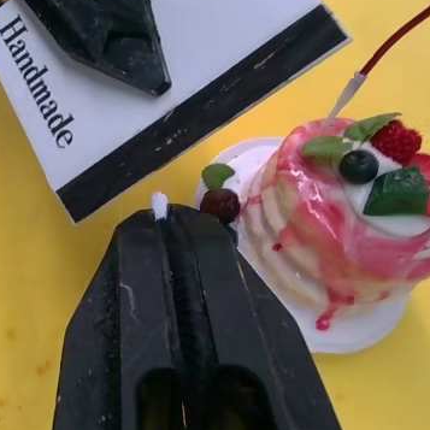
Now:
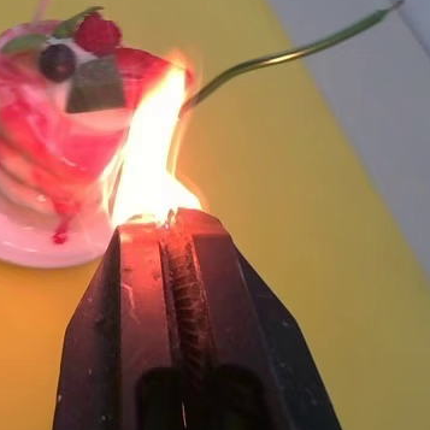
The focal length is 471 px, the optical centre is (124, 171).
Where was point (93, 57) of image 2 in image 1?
[396, 165]
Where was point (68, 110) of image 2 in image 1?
[365, 212]
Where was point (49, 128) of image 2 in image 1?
[344, 227]
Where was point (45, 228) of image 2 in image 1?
[312, 313]
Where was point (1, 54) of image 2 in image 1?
[299, 152]
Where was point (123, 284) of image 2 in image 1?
on the gripper
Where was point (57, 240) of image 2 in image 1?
[320, 326]
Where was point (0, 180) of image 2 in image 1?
[279, 263]
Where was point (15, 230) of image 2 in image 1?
hidden
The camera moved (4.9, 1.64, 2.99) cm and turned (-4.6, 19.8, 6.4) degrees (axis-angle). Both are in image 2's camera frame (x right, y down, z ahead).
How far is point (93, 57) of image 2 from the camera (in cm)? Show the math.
In image 1: (396, 165)
Lens distortion: small
Without the rotation = (396, 165) rotated by (4.6, -19.8, -6.4) degrees = (206, 111)
Shift in x = 206 - 93 = 113 px
Pixels from centre = 206 - 124 = 82 px
Depth = (focal length * move right - pixels from centre * move ahead) / shift = (471 * 4.9 - 82 * 2.99) / 113 = (2307.9 - 245.18) / 113 = 2062.72 / 113 = 18.3 cm
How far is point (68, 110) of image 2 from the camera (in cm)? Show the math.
In image 1: (365, 212)
Lens distortion: small
Without the rotation = (365, 212) rotated by (4.6, -19.8, -6.4) degrees = (185, 156)
Shift in x = 185 - 68 = 117 px
Pixels from centre = 185 - 124 = 61 px
Depth = (focal length * move right - pixels from centre * move ahead) / shift = (471 * 4.9 - 61 * 2.99) / 117 = (2307.9 - 182.39) / 117 = 2125.51 / 117 = 18.2 cm
